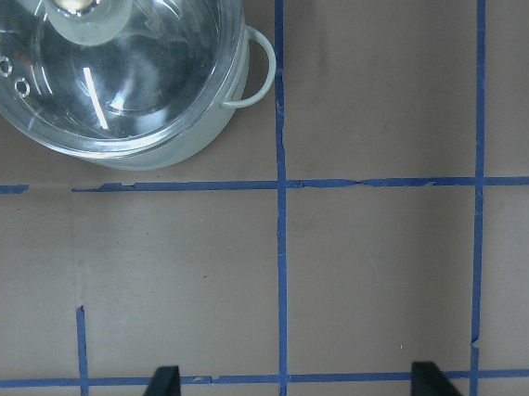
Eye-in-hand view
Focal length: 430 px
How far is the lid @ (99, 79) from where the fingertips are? Around 37.3 cm, I'd say.
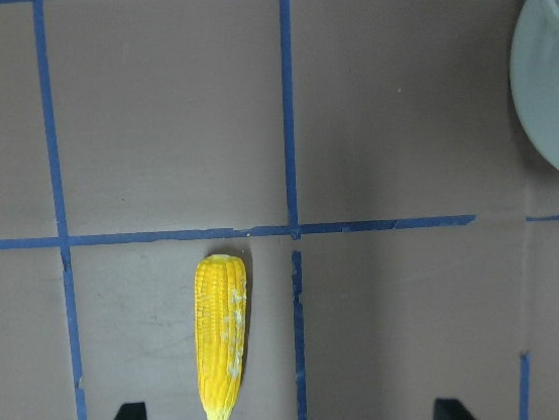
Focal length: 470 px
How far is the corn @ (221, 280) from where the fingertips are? Around 28.6 cm, I'd say.
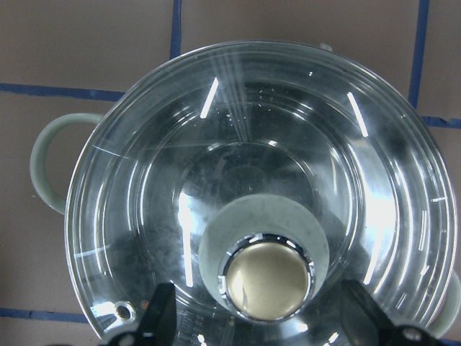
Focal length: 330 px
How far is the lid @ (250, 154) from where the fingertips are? Around 12.6 cm, I'd say.
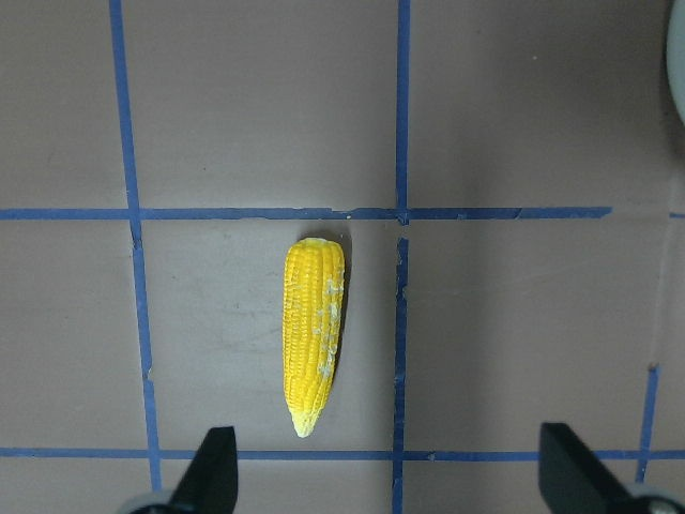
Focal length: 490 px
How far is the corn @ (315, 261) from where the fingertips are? Around 25.4 cm, I'd say.
